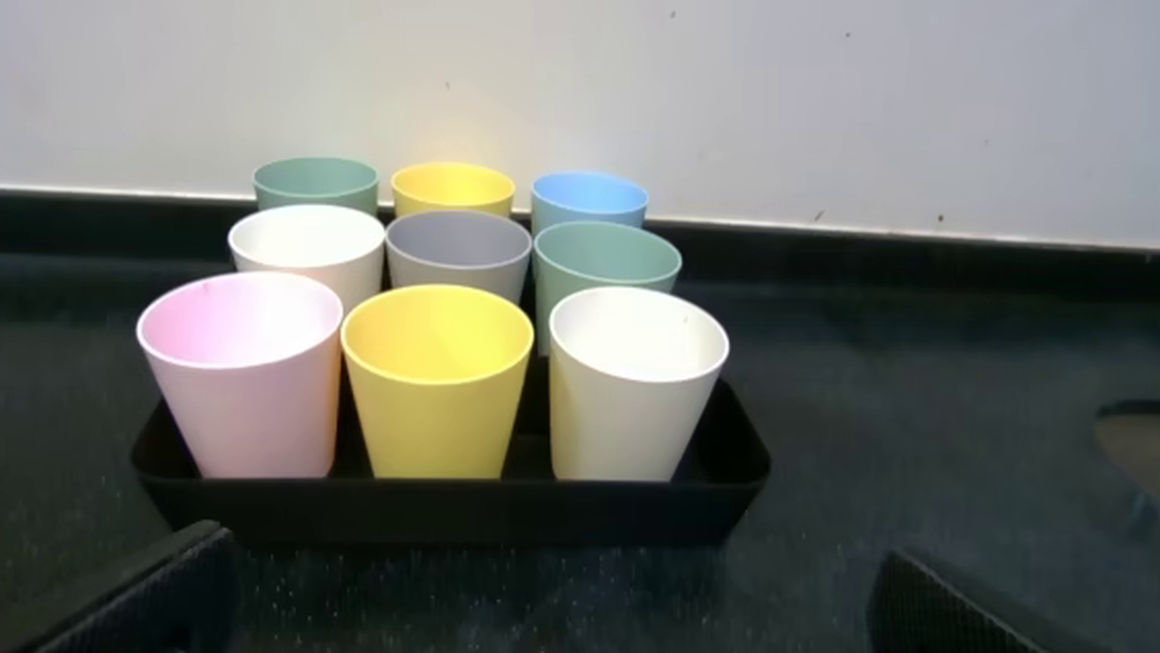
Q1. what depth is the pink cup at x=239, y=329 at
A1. 286 millimeters

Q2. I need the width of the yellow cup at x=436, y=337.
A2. 64 millimeters

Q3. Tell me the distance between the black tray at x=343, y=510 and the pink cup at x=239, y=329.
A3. 92 millimeters

